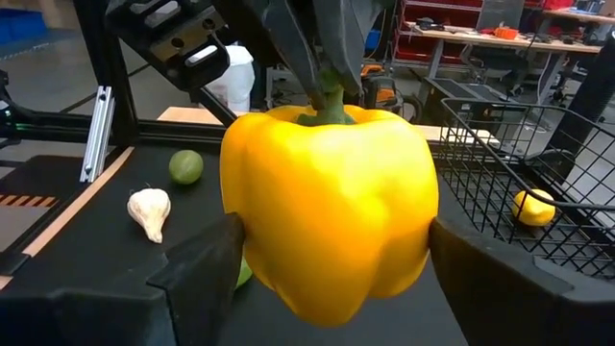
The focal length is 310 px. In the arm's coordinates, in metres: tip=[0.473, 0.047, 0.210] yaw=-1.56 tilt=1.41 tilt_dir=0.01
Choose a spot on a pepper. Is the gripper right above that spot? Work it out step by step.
Pepper: at (327, 201)
Going straight down, the gripper lands at: (340, 227)
Error right in the image ≈ -0.007 m
Error up in the image ≈ -0.014 m (measured parallel to the ground, though from here the point appears above the landing spot)
Image right, in the arm's axes = (cos(yaw), sin(yaw)) = (cos(-1.56), sin(-1.56)) = (0.011, -1.000)
Image up, in the arm's axes = (-sin(yaw), cos(yaw)) = (1.000, 0.011)
Move = error right · image right + error up · image up = -0.007 · (0.011, -1.000) + (-0.014) · (1.000, 0.011) = (-0.014, 0.007) m
Goal = tip + move = (0.473, 0.047) + (-0.014, 0.007) = (0.459, 0.054) m
Distance to move = √((-0.014)² + 0.007²) = 0.016 m
Lined up (within 0.02 m)? 0.016 < 0.02, so yes
